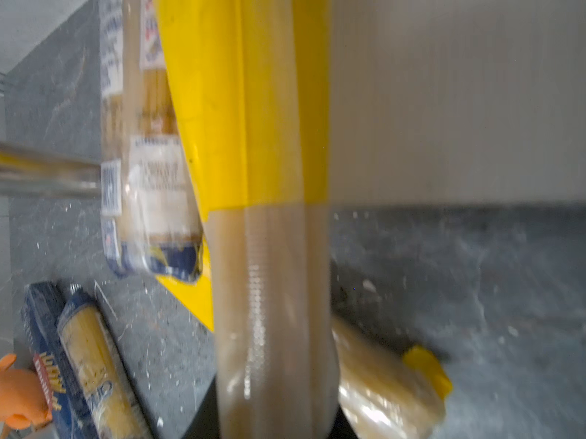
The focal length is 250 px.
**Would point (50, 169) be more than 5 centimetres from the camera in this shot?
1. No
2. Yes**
2

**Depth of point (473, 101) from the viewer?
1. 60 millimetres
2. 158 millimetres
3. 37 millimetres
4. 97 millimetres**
4

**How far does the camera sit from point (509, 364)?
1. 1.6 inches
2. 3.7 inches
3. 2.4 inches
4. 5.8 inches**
4

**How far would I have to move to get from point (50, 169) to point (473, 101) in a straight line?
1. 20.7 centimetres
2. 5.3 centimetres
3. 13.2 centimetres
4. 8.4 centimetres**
1

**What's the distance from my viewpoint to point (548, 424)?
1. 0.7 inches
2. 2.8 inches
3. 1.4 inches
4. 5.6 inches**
4

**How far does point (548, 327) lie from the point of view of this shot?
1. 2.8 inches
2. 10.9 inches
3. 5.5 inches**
3

